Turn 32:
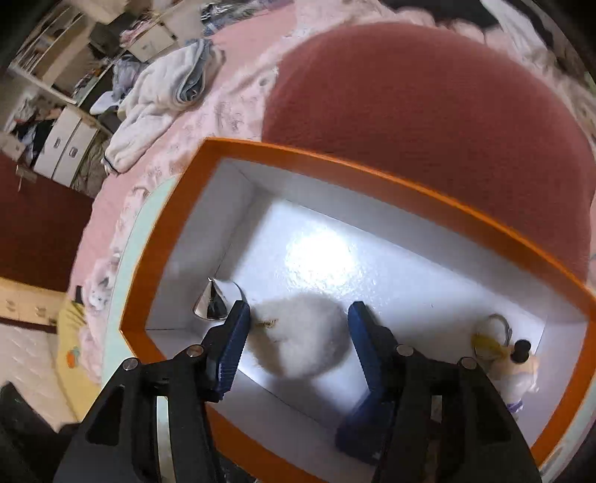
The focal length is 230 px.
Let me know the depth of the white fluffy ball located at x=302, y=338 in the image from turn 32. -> 11.5 cm
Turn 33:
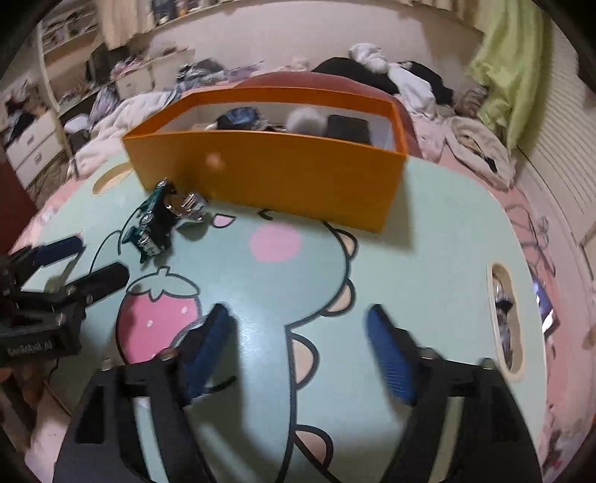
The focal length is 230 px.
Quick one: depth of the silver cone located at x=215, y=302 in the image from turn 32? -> 13.1 cm
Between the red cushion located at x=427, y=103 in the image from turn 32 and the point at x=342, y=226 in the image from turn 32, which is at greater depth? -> The point at x=342, y=226 in the image from turn 32
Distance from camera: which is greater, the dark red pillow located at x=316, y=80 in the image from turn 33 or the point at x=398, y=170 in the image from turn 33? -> The dark red pillow located at x=316, y=80 in the image from turn 33
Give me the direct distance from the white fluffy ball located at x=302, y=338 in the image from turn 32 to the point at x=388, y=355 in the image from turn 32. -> 5.3 cm
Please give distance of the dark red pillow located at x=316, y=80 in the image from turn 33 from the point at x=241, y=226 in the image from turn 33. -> 26.4 cm
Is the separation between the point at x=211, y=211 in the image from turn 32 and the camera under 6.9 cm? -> No
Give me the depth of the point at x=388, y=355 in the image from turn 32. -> 7.3 cm
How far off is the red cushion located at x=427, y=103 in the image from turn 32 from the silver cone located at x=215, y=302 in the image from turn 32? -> 16.1 cm
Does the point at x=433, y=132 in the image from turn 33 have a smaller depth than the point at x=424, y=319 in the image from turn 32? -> No
